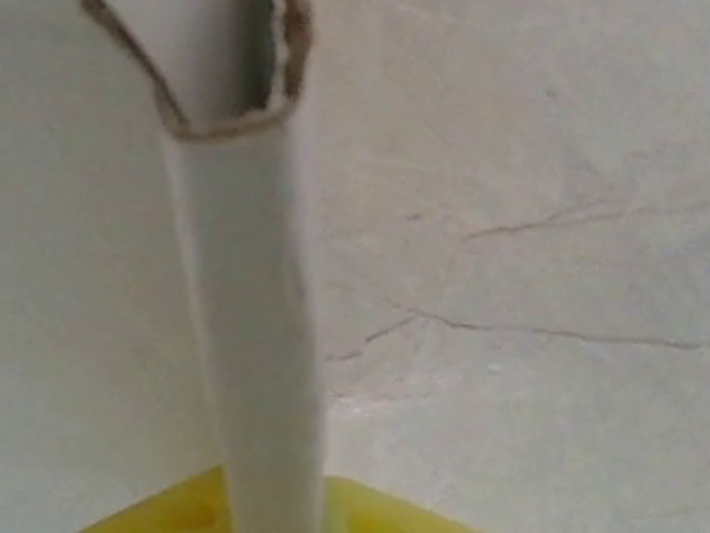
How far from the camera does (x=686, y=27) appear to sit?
0.143 meters

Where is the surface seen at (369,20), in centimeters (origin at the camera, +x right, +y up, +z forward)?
(0.2, 3.7, 14.2)

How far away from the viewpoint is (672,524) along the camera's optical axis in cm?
18.0

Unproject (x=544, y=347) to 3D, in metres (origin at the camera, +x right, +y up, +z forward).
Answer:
(0.031, -0.013, 0.165)

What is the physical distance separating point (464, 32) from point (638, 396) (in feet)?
0.229

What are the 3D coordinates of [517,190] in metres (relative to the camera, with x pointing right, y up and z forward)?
(0.025, 0.012, 0.153)

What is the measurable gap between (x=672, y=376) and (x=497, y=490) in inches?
1.43

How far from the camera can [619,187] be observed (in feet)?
0.502

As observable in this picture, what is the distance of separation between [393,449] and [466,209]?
4.7cm

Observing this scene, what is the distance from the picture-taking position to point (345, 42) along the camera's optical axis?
5.62 inches

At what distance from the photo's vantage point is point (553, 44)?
0.143m

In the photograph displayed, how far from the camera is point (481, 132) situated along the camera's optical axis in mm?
149

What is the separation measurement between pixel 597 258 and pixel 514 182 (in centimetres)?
1.9

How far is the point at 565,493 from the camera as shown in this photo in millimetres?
177

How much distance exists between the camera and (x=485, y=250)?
6.20 inches

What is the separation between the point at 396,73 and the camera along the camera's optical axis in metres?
0.145
